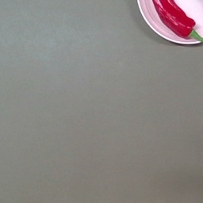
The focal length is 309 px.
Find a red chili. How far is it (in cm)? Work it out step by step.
Location: (170, 7)
Endpoints: (164, 24), (180, 8)
Apparent size = sqrt((180 - 164)^2 + (24 - 8)^2) = 23 px
True size ≈ 4.2 cm
Distance from the camera = focal length * true size / apparent size = 309 * 4.2 / 23 = 56.4 cm
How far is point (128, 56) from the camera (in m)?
0.62
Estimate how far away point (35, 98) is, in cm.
64.2
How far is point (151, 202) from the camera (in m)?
0.67
